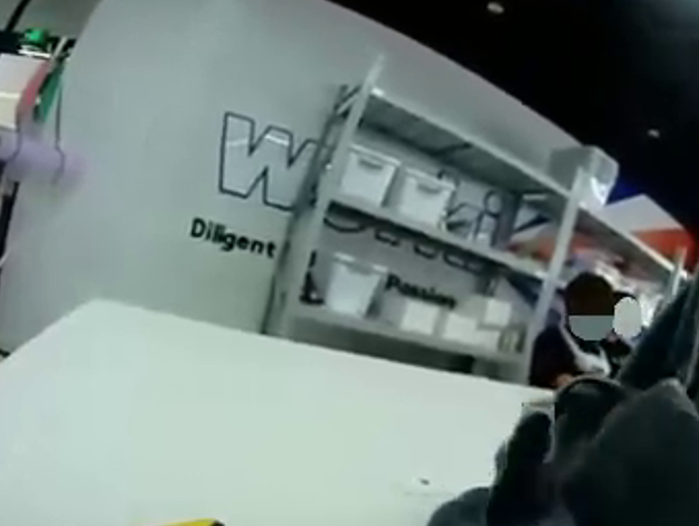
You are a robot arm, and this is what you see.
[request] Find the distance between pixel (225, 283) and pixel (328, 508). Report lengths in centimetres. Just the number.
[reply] 236.0
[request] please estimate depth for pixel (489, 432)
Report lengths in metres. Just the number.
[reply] 0.636
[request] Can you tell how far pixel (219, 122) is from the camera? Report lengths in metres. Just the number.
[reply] 2.451
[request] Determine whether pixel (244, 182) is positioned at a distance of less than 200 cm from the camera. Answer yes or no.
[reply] no
